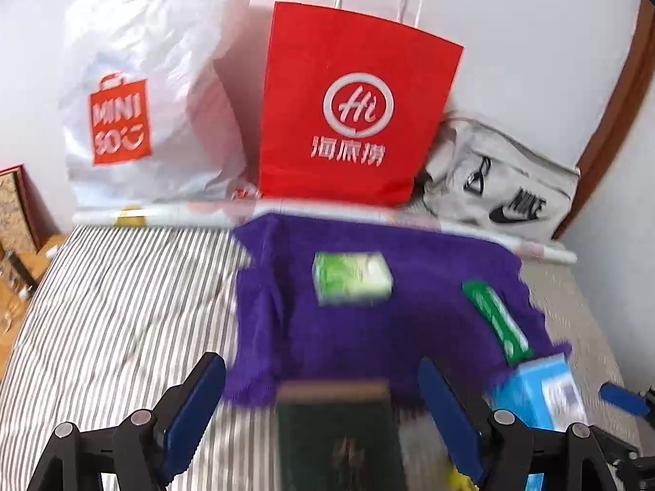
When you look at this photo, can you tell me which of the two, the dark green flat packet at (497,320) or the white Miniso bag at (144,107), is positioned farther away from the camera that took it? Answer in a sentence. Between the white Miniso bag at (144,107) and the dark green flat packet at (497,320), the one that lies farther from the camera is the dark green flat packet.
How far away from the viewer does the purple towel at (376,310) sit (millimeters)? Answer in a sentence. The range from the camera to the purple towel at (376,310) is 306 mm.
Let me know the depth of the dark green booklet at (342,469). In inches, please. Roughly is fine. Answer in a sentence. The distance between the lens and the dark green booklet at (342,469) is 6 in.
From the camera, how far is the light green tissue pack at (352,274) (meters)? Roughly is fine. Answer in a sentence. Along the camera's viewing axis, the light green tissue pack at (352,274) is 0.30 m out.
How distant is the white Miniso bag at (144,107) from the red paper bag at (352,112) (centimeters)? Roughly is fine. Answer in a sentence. The straight-line distance between the red paper bag at (352,112) and the white Miniso bag at (144,107) is 24 cm.
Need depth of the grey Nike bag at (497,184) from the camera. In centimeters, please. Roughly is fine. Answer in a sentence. In this image, the depth of the grey Nike bag at (497,184) is roughly 38 cm.
